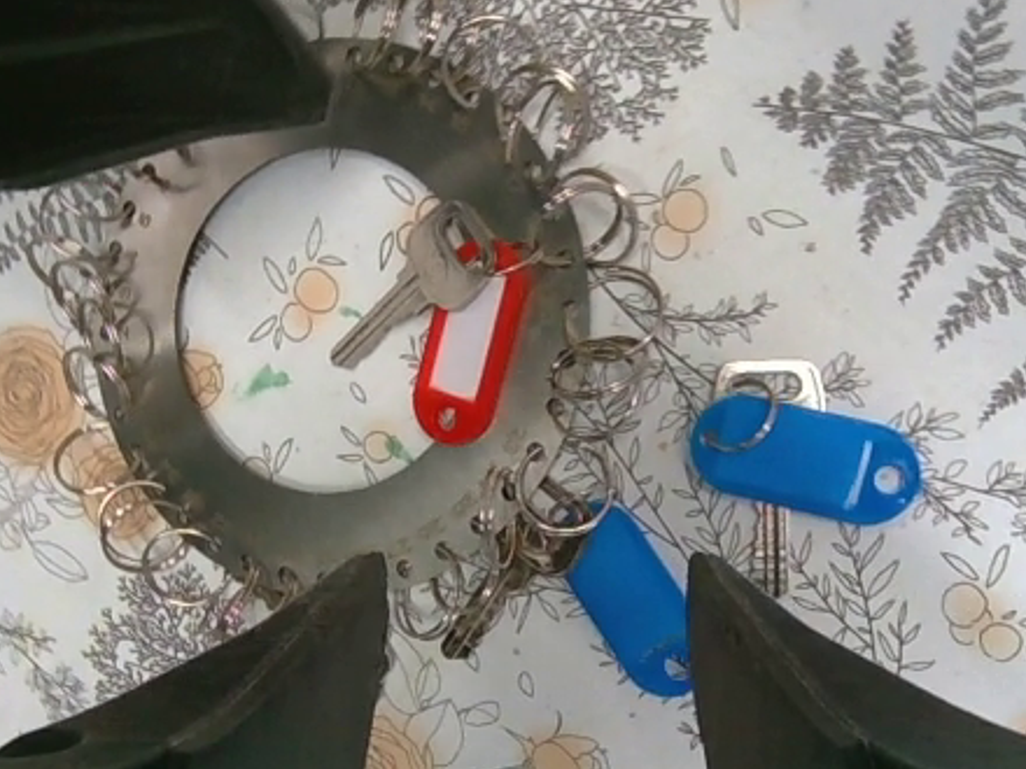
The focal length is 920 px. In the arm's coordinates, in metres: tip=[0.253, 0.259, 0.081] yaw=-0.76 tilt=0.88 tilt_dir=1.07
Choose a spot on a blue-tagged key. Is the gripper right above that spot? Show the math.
Blue-tagged key: pixel (828, 464)
Spot straight below the gripper: (621, 533)
Gap right in the picture ≈ 0.046 m
Gap up in the picture ≈ 0.016 m
Picture right, in the arm's axes = (cos(yaw), sin(yaw)) = (cos(-0.76), sin(-0.76)) = (0.725, -0.689)
Picture up, in the arm's axes = (-sin(yaw), cos(yaw)) = (0.689, 0.725)
Move = gap right · picture right + gap up · picture up = 0.046 · (0.725, -0.689) + 0.016 · (0.689, 0.725) = (0.044, -0.020) m
Goal = tip + move = (0.253, 0.259) + (0.044, -0.020) = (0.297, 0.239) m
Length of the move = √(0.044² + (-0.020)²) = 0.048 m
Lined up (within 0.02 m)? 0.048 ≥ 0.02, so no
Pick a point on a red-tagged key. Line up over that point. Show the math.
Red-tagged key: pixel (472, 343)
Spot straight below the gripper: (621, 533)
Gap right in the picture ≈ -0.035 m
Gap up in the picture ≈ 0.044 m
Picture right, in the arm's axes = (cos(yaw), sin(yaw)) = (cos(-0.76), sin(-0.76)) = (0.725, -0.689)
Picture up, in the arm's axes = (-sin(yaw), cos(yaw)) = (0.689, 0.725)
Move = gap right · picture right + gap up · picture up = -0.035 · (0.725, -0.689) + 0.044 · (0.689, 0.725) = (0.005, 0.056) m
Goal = tip + move = (0.253, 0.259) + (0.005, 0.056) = (0.258, 0.315) m
Length of the move = √(0.005² + 0.056²) = 0.056 m
Lined up to begin with (within 0.02 m)? 0.056 ≥ 0.02, so no
